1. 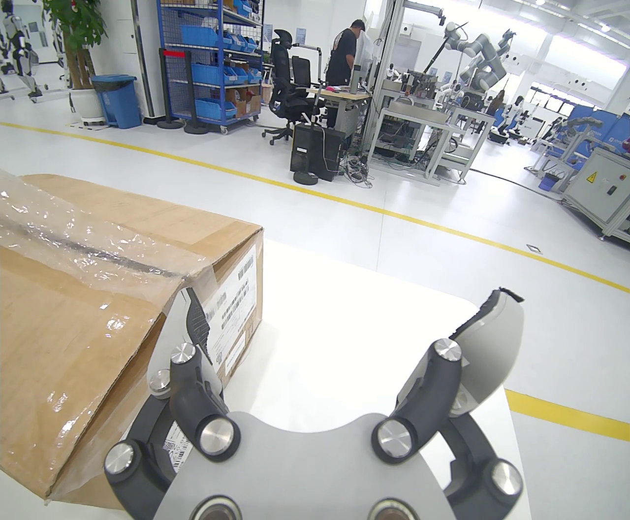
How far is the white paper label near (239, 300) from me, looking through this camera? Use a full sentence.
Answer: As far as I can tell, the white paper label near (239, 300) is 23.9 cm from the camera.
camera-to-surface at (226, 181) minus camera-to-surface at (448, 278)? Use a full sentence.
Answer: The depth offset of the surface at (226, 181) relative to the surface at (448, 278) is 53.0 cm.
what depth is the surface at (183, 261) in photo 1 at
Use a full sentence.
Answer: The camera depth at the surface at (183, 261) in photo 1 is 15.7 cm.
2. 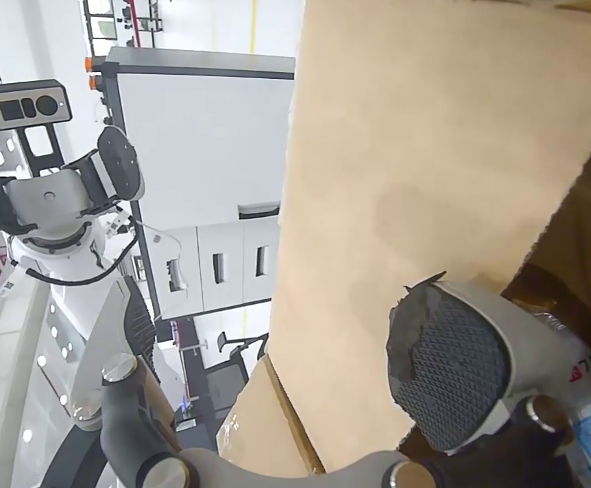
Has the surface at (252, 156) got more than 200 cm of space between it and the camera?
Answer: nope
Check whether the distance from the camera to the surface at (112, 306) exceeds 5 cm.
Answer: yep
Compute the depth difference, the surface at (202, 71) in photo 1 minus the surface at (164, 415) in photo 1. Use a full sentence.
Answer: The difference in camera distance, the surface at (202, 71) in photo 1 minus the surface at (164, 415) in photo 1, is 245.6 cm.
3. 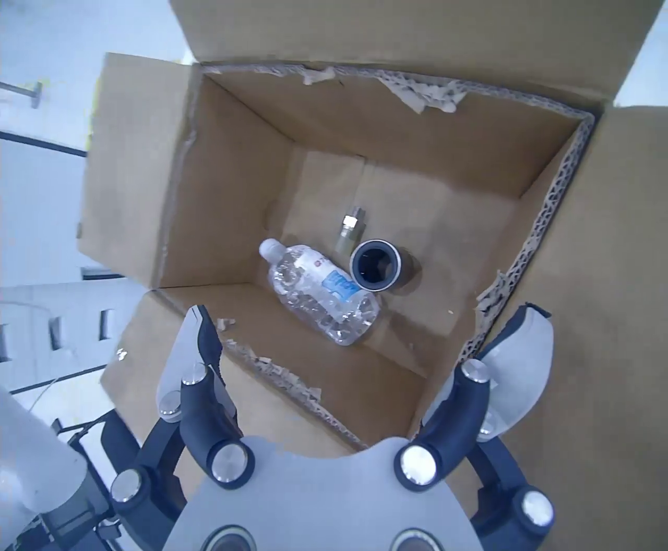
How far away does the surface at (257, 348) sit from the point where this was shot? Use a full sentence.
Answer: The z-distance from the camera to the surface at (257, 348) is 24.2 cm.
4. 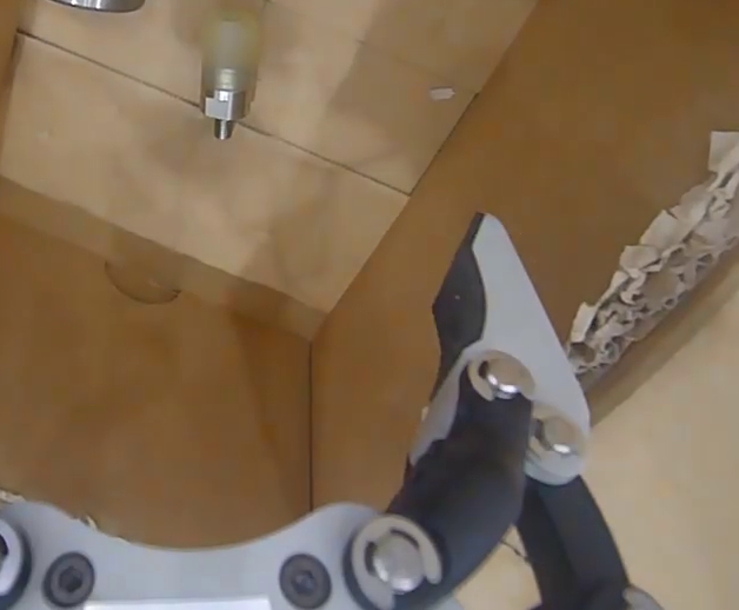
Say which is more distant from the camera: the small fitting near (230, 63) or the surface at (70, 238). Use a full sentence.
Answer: Comparing how far the small fitting near (230, 63) and the surface at (70, 238) are from the camera, the farther is the surface at (70, 238).
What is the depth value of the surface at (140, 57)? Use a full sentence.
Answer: From the viewpoint of this photo, the surface at (140, 57) is 24.5 cm away.
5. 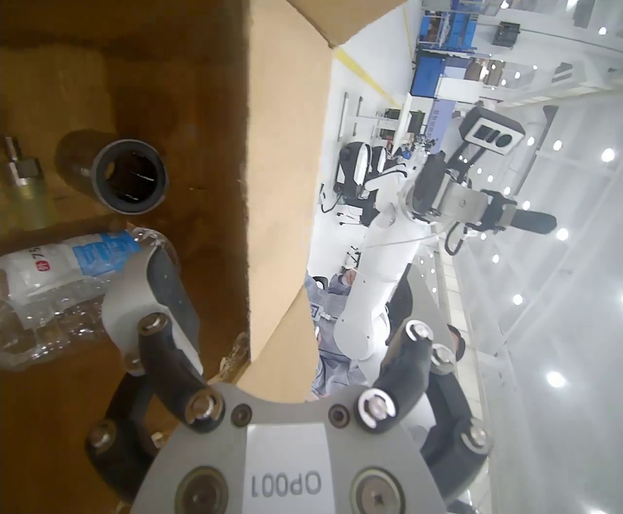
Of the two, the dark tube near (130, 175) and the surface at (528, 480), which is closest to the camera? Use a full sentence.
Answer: Between the surface at (528, 480) and the dark tube near (130, 175), the nearer to the camera turns out to be the dark tube near (130, 175).
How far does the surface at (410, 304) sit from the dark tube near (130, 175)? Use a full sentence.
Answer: distance from the dark tube near (130, 175) to the surface at (410, 304) is roughly 20.3 cm
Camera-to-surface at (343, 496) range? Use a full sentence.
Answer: The depth of the surface at (343, 496) is 4.9 cm.
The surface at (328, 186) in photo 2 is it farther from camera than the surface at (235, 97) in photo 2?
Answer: nope
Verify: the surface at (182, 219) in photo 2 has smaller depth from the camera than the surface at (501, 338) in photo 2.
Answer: nope
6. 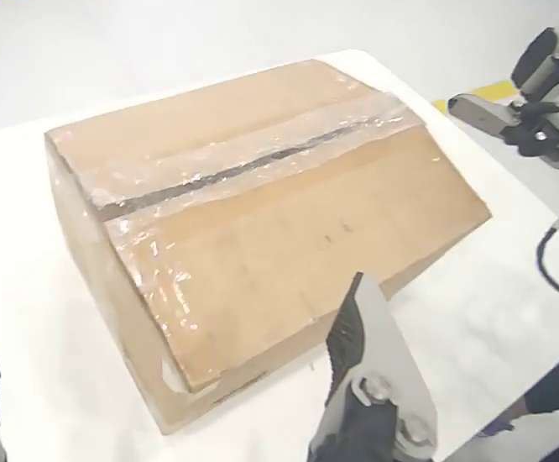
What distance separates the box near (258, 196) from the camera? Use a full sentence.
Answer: Looking through the camera, the box near (258, 196) is about 30.2 cm away.
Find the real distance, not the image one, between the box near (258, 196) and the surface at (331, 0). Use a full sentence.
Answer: In the real scene, the box near (258, 196) and the surface at (331, 0) are separated by 251.3 cm, point to point.
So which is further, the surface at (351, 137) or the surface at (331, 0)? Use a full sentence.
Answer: Checking the surface at (351, 137) against the surface at (331, 0), the farther from the camera turns out to be the surface at (331, 0).
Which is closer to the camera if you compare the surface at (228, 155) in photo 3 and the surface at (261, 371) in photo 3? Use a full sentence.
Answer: From the camera's viewpoint, the closer of the surface at (228, 155) in photo 3 and the surface at (261, 371) in photo 3 is the surface at (261, 371) in photo 3.
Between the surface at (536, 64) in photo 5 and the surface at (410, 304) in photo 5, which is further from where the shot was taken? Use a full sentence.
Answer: As for the surface at (410, 304) in photo 5 and the surface at (536, 64) in photo 5, the farther away is the surface at (536, 64) in photo 5.
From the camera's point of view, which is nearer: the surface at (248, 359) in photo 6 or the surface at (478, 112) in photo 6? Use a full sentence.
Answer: For the surface at (248, 359) in photo 6 versus the surface at (478, 112) in photo 6, closer to the camera is the surface at (248, 359) in photo 6.
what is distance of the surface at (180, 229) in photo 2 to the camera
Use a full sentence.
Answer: The image puts the surface at (180, 229) in photo 2 at a depth of 85.4 cm.
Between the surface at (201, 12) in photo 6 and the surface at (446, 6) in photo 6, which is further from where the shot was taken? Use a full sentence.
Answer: Given the surface at (446, 6) in photo 6 and the surface at (201, 12) in photo 6, the farther one from the lens is the surface at (446, 6) in photo 6.
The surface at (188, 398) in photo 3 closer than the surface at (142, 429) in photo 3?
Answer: yep
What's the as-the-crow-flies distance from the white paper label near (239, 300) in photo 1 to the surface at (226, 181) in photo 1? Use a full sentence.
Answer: The white paper label near (239, 300) in photo 1 and the surface at (226, 181) in photo 1 are 201.3 cm apart.
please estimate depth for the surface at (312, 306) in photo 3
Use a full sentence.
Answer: Seen from the camera, the surface at (312, 306) in photo 3 lies at a depth of 31.8 cm.
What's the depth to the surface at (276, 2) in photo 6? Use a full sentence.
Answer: Measured from the camera, the surface at (276, 2) in photo 6 is 226.3 cm away.
